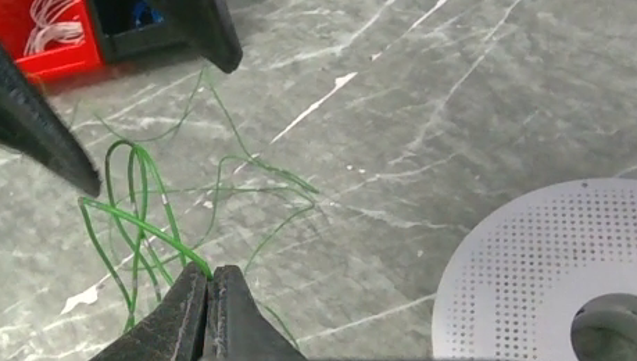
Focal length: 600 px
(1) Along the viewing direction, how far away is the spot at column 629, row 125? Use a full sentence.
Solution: Along the camera's viewing axis, the spot at column 629, row 125 is 478 mm out.
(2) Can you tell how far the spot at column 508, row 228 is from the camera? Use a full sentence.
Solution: The estimated depth of the spot at column 508, row 228 from the camera is 381 mm.
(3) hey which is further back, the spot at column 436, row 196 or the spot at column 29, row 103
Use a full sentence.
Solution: Between the spot at column 436, row 196 and the spot at column 29, row 103, the greater distance from the camera belongs to the spot at column 436, row 196.
